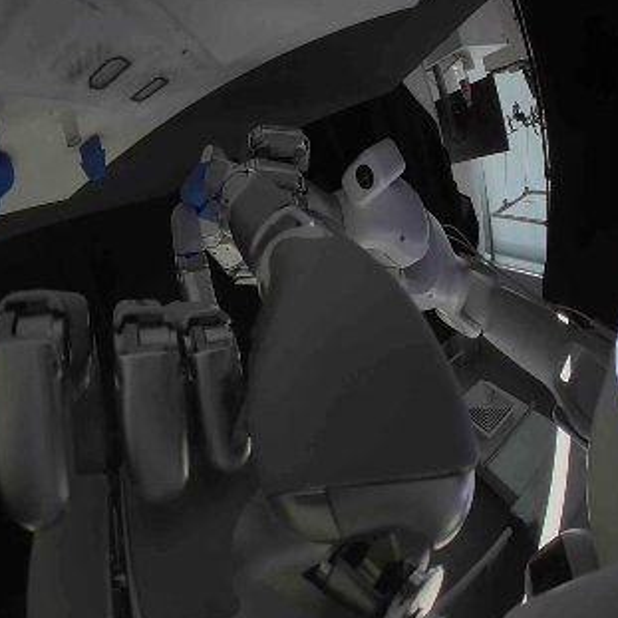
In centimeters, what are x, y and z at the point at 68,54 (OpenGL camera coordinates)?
(-9.3, 8.2, -5.7)

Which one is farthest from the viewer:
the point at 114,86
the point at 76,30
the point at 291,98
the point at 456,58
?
the point at 456,58

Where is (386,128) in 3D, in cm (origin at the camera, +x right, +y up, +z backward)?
(42.7, 72.6, -123.4)

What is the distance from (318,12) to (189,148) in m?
0.272

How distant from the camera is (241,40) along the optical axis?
0.126 metres

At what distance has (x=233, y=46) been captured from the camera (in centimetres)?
12.9

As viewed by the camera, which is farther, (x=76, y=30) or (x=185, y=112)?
(x=185, y=112)

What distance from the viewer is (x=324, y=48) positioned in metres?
0.200

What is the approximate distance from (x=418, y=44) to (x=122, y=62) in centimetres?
33.1

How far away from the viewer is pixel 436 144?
4.259 feet

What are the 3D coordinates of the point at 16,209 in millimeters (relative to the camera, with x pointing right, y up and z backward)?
(-281, 71, -147)

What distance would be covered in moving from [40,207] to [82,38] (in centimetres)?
25.9

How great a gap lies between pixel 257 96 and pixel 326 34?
112 mm

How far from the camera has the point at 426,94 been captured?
130.2 centimetres

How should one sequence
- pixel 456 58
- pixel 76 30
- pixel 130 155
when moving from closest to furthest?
1. pixel 76 30
2. pixel 130 155
3. pixel 456 58

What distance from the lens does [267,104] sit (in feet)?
0.983

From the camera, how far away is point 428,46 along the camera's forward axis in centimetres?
27.3

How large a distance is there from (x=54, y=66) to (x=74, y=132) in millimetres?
57

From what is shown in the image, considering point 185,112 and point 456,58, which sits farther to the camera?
point 456,58

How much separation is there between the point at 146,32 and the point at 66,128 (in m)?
0.074

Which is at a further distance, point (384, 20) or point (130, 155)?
point (130, 155)

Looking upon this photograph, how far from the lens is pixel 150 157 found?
0.275 m

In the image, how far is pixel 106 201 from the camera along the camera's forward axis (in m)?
0.351
